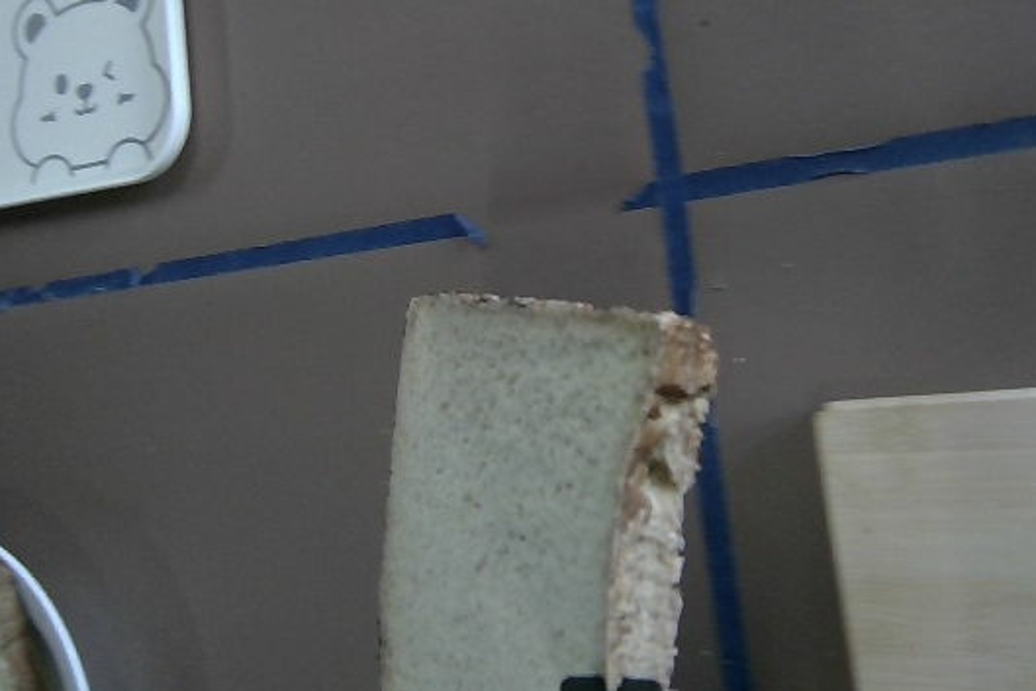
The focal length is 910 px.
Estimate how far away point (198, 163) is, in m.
0.429
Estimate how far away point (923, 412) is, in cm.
28.2
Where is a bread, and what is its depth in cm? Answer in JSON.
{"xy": [545, 443], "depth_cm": 16.7}
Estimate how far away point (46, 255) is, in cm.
47.3
